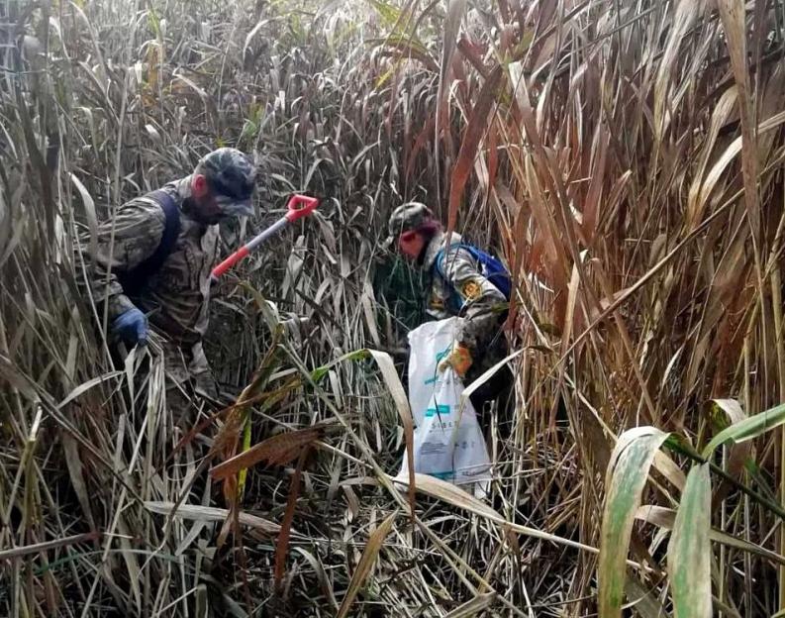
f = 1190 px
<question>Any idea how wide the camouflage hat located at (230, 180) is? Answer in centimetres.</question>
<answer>17.4 centimetres or so.</answer>
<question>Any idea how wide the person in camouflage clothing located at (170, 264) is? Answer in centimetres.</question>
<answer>46.2 centimetres or so.</answer>
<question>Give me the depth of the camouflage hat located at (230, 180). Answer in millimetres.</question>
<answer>Its depth is about 4191 millimetres.</answer>
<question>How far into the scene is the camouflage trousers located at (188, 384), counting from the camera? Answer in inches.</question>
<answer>That's 168.1 inches.</answer>
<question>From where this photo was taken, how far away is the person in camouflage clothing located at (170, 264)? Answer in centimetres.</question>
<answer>I'd say 427.0 centimetres.</answer>
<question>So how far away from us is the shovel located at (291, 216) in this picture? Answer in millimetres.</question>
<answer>Around 4461 millimetres.</answer>
